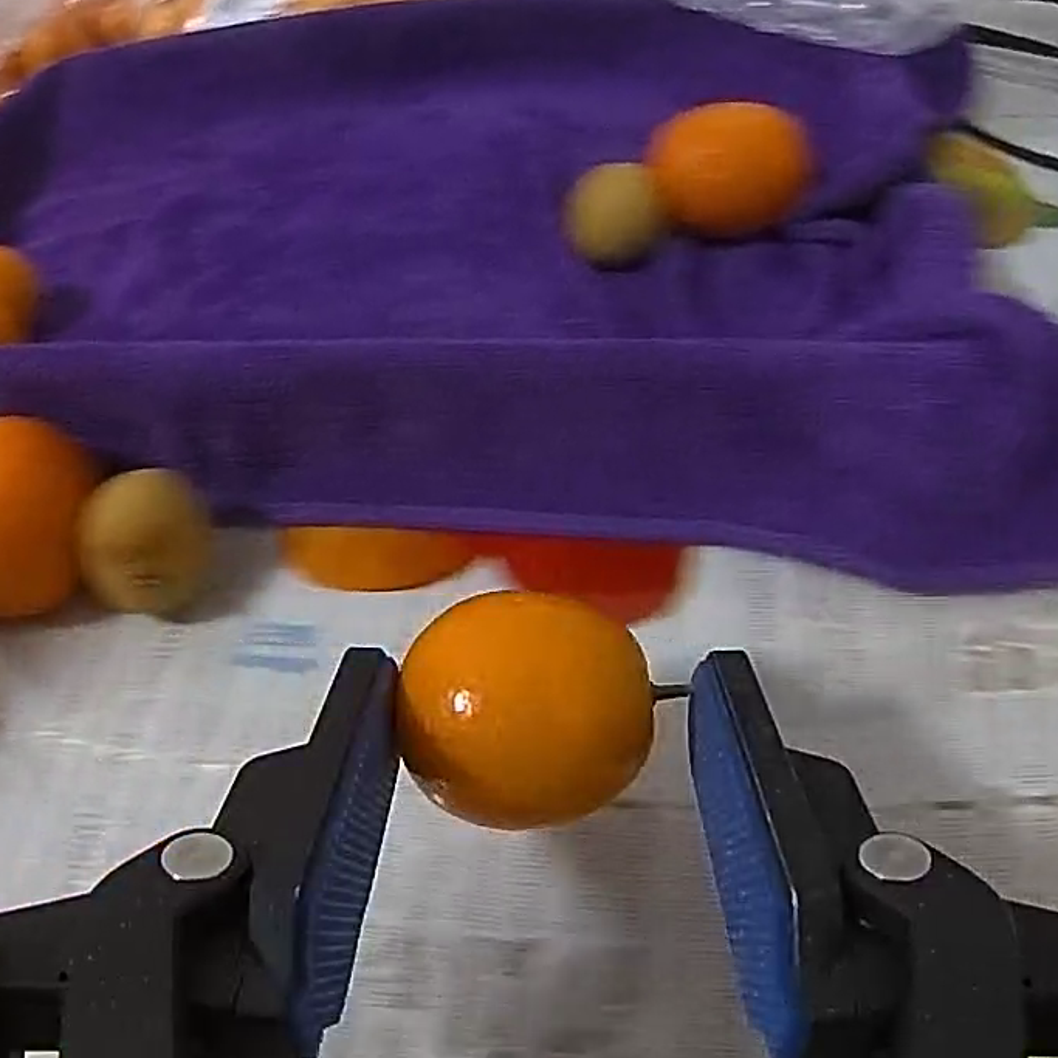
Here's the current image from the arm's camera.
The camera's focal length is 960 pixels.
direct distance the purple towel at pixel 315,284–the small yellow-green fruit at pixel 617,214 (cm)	8
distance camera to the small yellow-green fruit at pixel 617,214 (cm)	23
